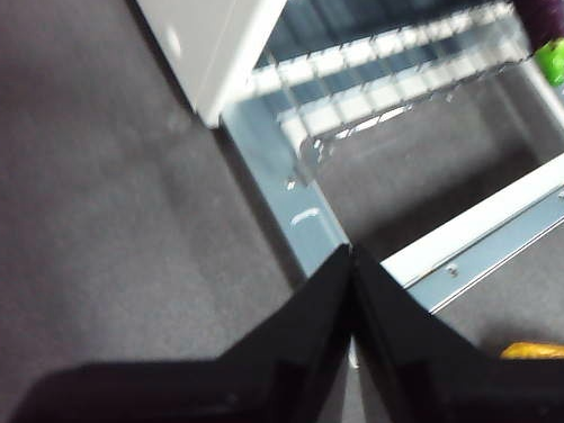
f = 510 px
how far forward along the gripper's axis is the bright green stem cap relative to the finger tips
(in m) Tell me briefly.
The bright green stem cap is 0.247 m ahead.
How far up or down in the gripper frame must the TCP shift to be aligned with the bright green stem cap (m)? Tell me briefly.
Shift 0.013 m up to line up.
You're trying to reach the bright green stem cap. Move left or right? Tell me briefly.
Right, judging by the image.
